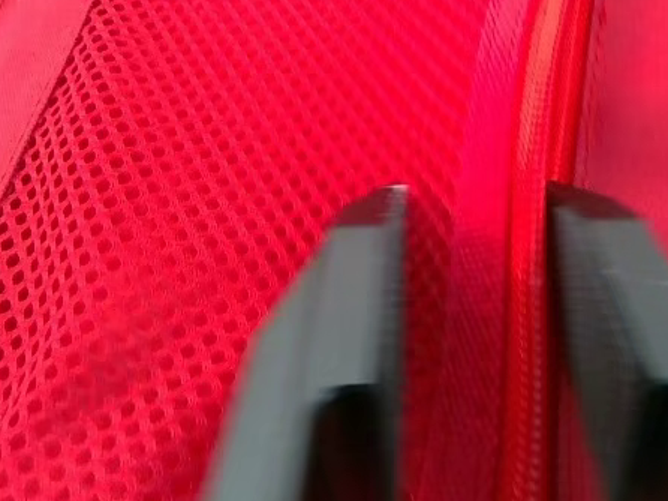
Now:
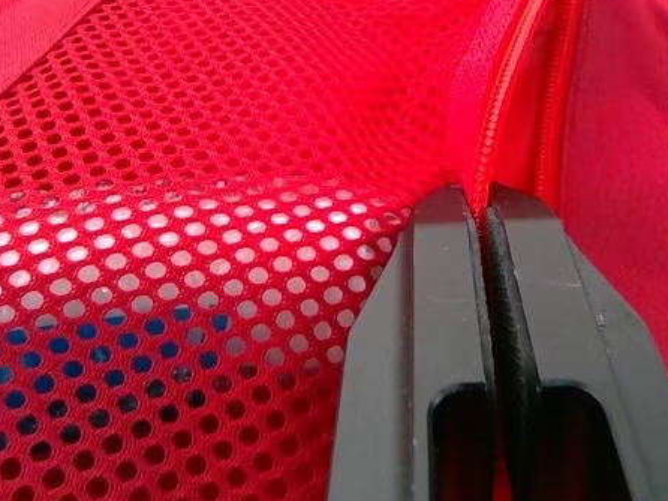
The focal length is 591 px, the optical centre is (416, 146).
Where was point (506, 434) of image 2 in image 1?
on the gripper
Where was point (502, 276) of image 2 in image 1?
on the gripper
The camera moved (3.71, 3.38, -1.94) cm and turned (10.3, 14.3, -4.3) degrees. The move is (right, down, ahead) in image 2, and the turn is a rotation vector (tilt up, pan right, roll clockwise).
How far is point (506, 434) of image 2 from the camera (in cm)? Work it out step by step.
Match in image 1: it moves with the camera, so can't triangulate
Estimated depth ≈ 6.6 cm
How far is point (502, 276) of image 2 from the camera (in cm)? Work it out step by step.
Match in image 1: it moves with the camera, so can't triangulate
Estimated depth ≈ 7.1 cm
